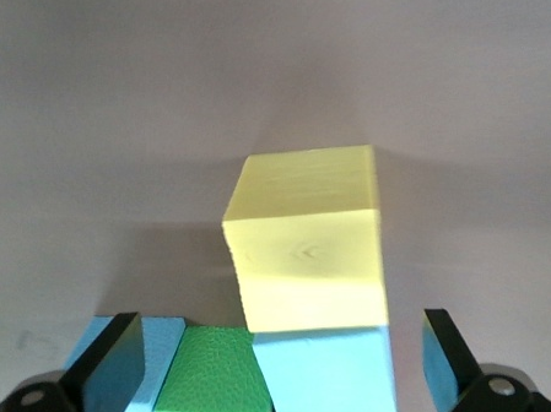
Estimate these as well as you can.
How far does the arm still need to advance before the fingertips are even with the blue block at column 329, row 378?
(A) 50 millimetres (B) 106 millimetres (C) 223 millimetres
(A)
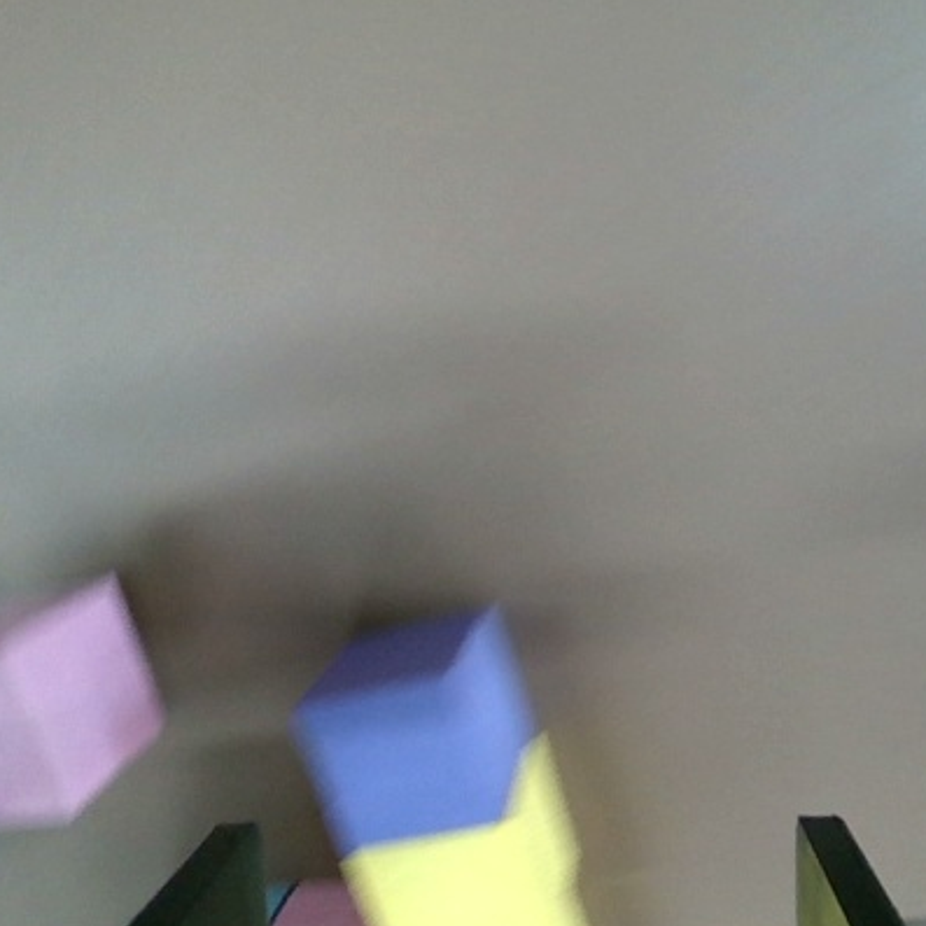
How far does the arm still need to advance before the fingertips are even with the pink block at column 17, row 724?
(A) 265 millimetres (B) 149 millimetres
(B)
